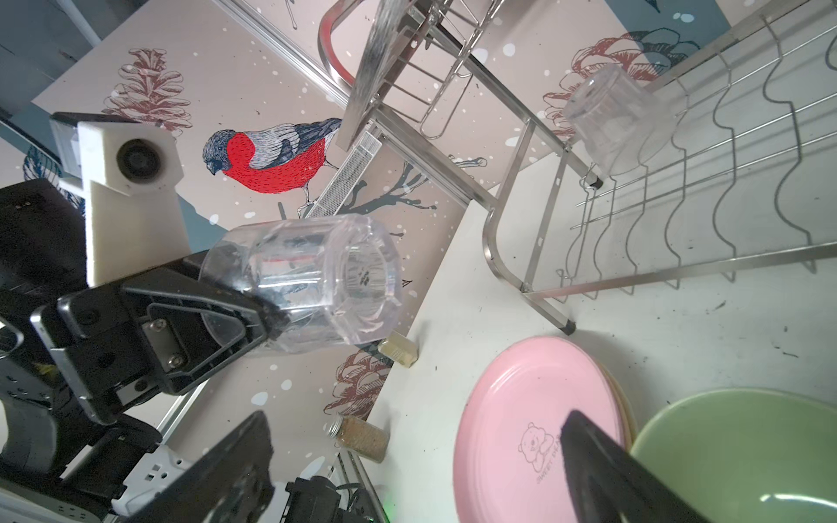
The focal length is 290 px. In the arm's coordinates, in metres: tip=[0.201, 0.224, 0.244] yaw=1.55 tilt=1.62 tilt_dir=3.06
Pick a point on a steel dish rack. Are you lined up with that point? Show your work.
Steel dish rack: at (725, 205)
Going straight down, the gripper lands: below the picture
Error right in the picture ≈ 0.206 m
Error up in the picture ≈ 0.207 m
Picture right, in the arm's axes = (cos(yaw), sin(yaw)) = (cos(1.55), sin(1.55)) = (0.021, 1.000)
Picture up, in the arm's axes = (-sin(yaw), cos(yaw)) = (-1.000, 0.021)
Move = error right × picture right + error up × picture up = 0.206 × (0.021, 1.000) + 0.207 × (-1.000, 0.021) = (-0.203, 0.210) m
Goal = tip + move = (0.201, 0.224) + (-0.203, 0.210) = (-0.002, 0.434) m
Length of the move = √((-0.203)² + 0.210²) = 0.292 m
Lined up (within 0.02 m)? 0.292 ≥ 0.02, so no
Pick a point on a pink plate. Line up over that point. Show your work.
Pink plate: at (542, 380)
Going straight down, the gripper lands: below the picture
Error right in the picture ≈ -0.032 m
Error up in the picture ≈ 0.182 m
Picture right, in the arm's axes = (cos(yaw), sin(yaw)) = (cos(1.55), sin(1.55)) = (0.021, 1.000)
Picture up, in the arm's axes = (-sin(yaw), cos(yaw)) = (-1.000, 0.021)
Move = error right × picture right + error up × picture up = -0.032 × (0.021, 1.000) + 0.182 × (-1.000, 0.021) = (-0.183, -0.028) m
Goal = tip + move = (0.201, 0.224) + (-0.183, -0.028) = (0.018, 0.196) m
Length of the move = √((-0.183)² + (-0.028)²) = 0.185 m
Already lined up (within 0.02 m)? 0.185 ≥ 0.02, so no
